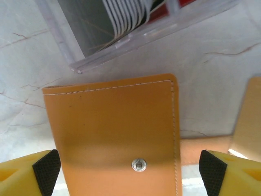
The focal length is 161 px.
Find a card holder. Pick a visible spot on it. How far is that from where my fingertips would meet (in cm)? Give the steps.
Where the fingertips would meet: at (129, 159), depth: about 9.3 cm
Card holder: at (114, 130), depth: about 9.1 cm
Ahead = object depth - fingertip depth = 9.1 - 9.3 = -0.2 cm
Right of the fingertips: about -0.8 cm
Down from the fingertips: about -1.7 cm
Distance = sqrt(ahead^2 + right^2 + down^2) = sqrt((-0.2)^2 + (-0.8)^2 + (-1.7)^2) = 1.9 cm
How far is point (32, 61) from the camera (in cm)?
9.4
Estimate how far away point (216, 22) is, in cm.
8.6
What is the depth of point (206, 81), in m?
0.096
